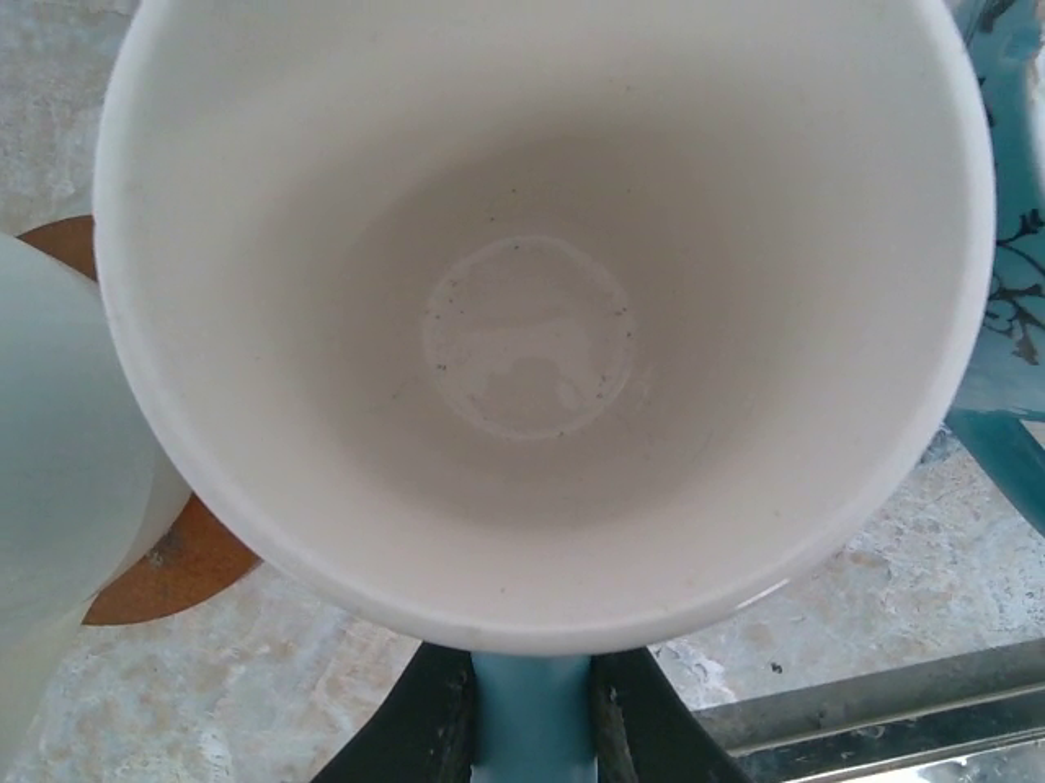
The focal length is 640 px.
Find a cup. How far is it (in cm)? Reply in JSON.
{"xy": [546, 318], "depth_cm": 14.0}
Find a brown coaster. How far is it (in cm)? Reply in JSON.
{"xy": [198, 558], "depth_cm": 16.7}
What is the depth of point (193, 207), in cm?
6.9
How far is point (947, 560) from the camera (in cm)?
18.3
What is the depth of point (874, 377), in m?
0.065
